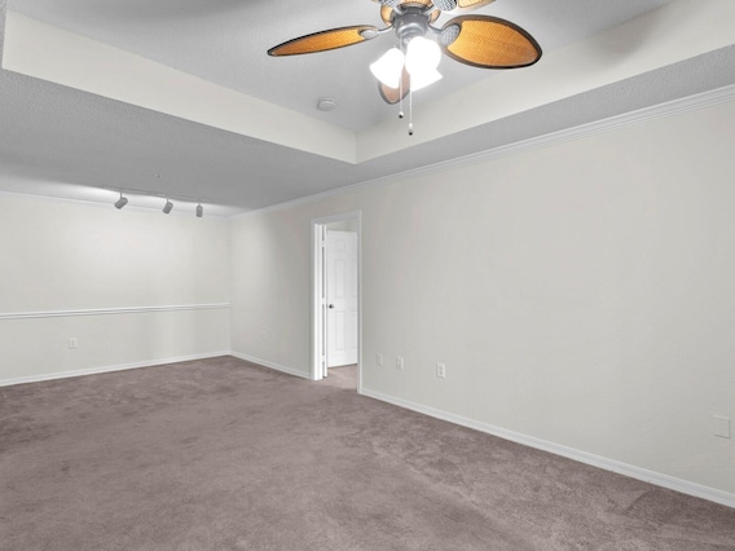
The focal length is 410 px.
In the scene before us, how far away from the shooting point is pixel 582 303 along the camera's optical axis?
295cm

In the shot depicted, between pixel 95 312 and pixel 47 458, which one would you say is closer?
pixel 47 458

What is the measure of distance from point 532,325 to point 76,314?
590cm

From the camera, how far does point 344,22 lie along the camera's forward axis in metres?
2.18

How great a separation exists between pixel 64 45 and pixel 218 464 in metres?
2.76

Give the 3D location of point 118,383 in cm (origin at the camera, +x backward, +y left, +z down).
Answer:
(-535, 319, 139)

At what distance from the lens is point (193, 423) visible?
12.6 ft

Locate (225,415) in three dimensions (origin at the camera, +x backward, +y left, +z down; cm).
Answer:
(-406, 138, 137)

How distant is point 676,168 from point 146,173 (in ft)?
15.1

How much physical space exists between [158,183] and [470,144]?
140 inches

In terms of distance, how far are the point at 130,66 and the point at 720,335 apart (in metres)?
3.86

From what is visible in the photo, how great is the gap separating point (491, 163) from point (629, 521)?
105 inches

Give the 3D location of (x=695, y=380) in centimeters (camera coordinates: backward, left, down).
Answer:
(-246, -199, 64)

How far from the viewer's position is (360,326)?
478 cm

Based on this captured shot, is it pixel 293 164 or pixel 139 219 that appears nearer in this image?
pixel 293 164

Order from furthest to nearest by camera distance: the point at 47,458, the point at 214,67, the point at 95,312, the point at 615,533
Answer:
the point at 95,312 → the point at 47,458 → the point at 214,67 → the point at 615,533

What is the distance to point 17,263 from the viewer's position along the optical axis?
17.5ft

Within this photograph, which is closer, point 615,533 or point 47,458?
point 615,533

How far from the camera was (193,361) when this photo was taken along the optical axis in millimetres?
6716

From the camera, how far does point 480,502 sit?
95.4 inches

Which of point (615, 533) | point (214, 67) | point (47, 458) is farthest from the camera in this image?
point (47, 458)

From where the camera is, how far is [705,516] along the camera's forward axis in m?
2.23

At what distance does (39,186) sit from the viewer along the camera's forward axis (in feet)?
16.2
